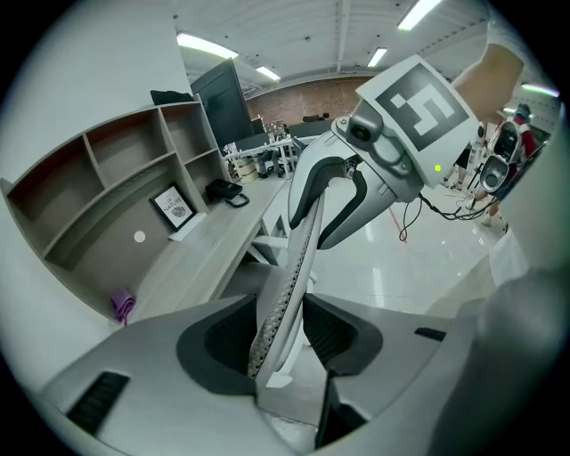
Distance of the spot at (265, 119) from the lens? 428.9 cm.
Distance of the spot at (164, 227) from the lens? 51.8 cm.
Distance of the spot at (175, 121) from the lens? 47.3 cm.
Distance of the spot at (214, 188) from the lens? 70.8 cm.
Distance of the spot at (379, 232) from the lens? 116.8 cm.
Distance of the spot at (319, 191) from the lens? 15.6 cm.
